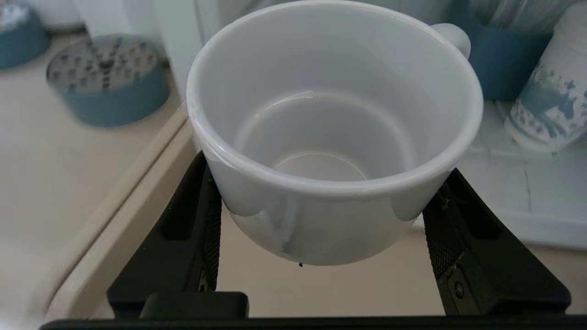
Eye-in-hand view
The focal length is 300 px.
The scene depth at the spot at 401,289 is 237mm.
From the camera's viewpoint, the farther of the spot at 43,247 and the spot at 142,16 is the spot at 142,16.
The z-distance from the camera to the spot at 166,112 is 369mm.
The spot at 116,219 sits 243mm from the camera.
Looking through the camera, the spot at 113,235 is about 234mm away.
As the crow flies, the spot at 142,16 to the spot at 116,219 is 272mm.
Straight-line distance, the spot at 492,58 to the spot at 401,289: 218mm.
The vector from the spot at 43,247 to the spot at 166,112 has a length of 188mm.
